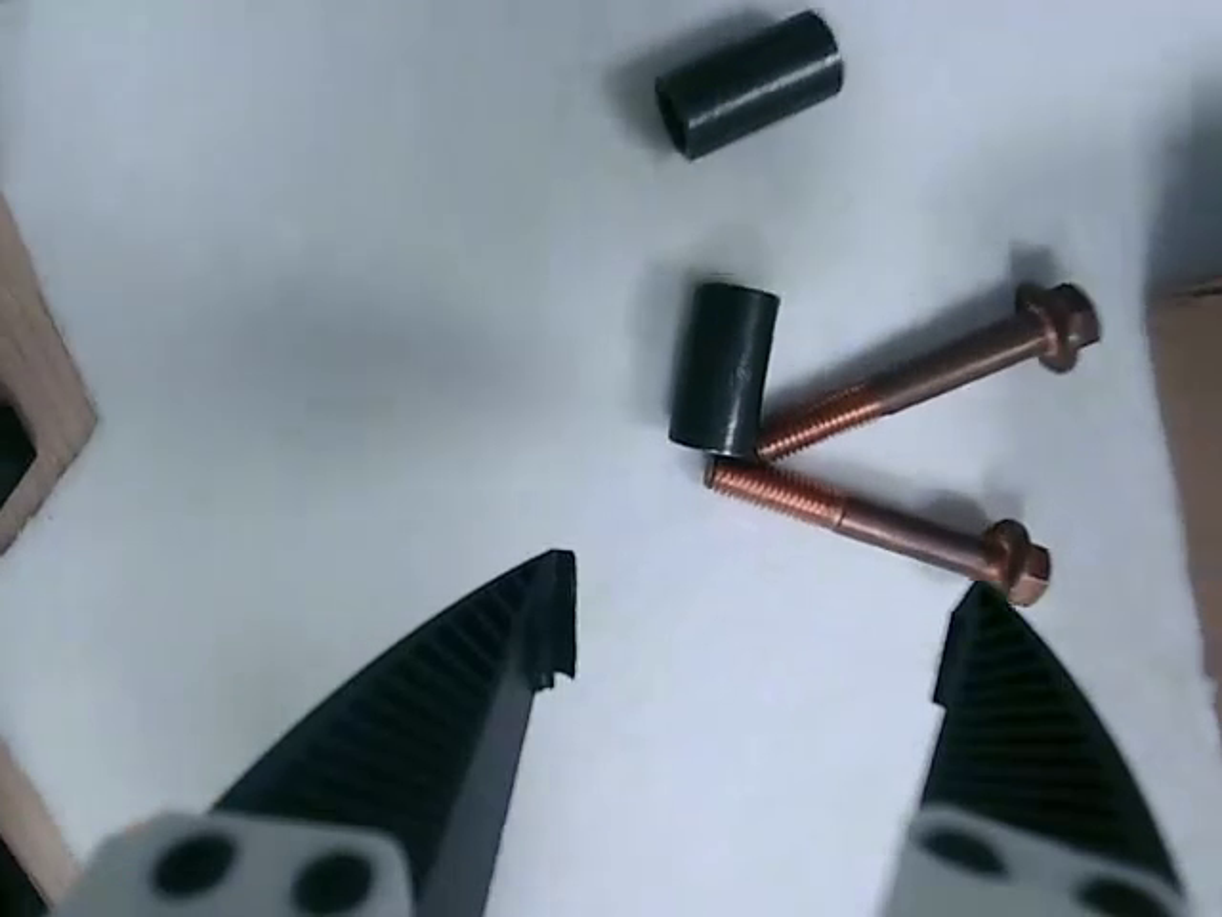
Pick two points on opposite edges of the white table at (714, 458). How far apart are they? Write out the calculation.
True size ≈ 23.3 cm
Edge pixels: (81, 458), (1167, 458)
Size in pixels = 1167 − 81 = 1086 px
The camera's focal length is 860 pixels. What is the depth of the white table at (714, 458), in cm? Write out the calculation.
Distance from the camera = focal length × true size ÷ size in pixels = 860 × 23.3 ÷ 1086 = 18.5 cm
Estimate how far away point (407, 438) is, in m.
0.178
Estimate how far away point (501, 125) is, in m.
0.171
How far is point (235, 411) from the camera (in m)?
0.174
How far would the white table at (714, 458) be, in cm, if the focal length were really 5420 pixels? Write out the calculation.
Distance from the camera = focal length × true size ÷ size in pixels = 5420 × 23.3 ÷ 1086 = 116.3 cm
